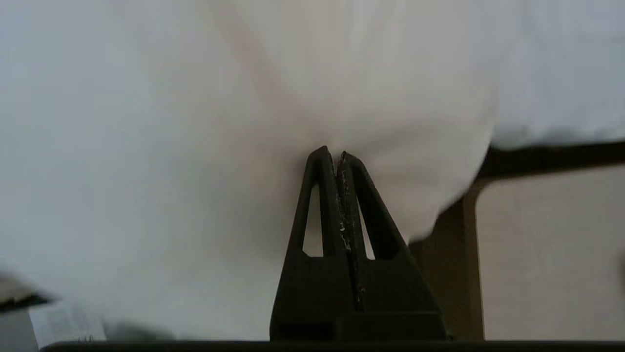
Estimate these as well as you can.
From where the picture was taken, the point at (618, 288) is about 254 mm away.
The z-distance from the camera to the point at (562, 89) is 193 mm.
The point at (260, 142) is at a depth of 168 mm.
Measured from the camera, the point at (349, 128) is 164 mm away.
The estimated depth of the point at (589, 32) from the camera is 174 mm.
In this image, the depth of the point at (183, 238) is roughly 181 mm.
